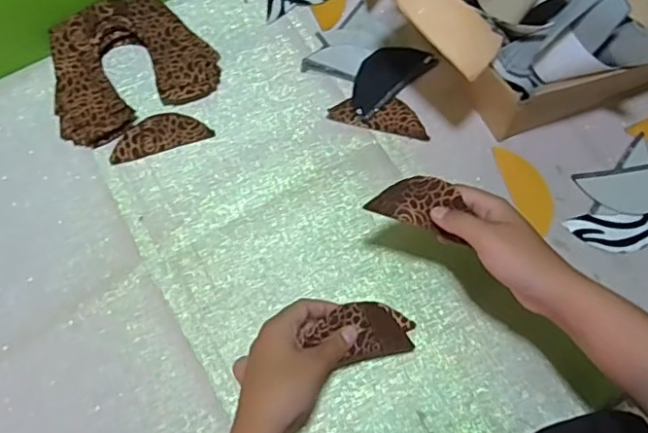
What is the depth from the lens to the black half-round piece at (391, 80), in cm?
66.4
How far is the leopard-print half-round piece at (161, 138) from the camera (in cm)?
63.4
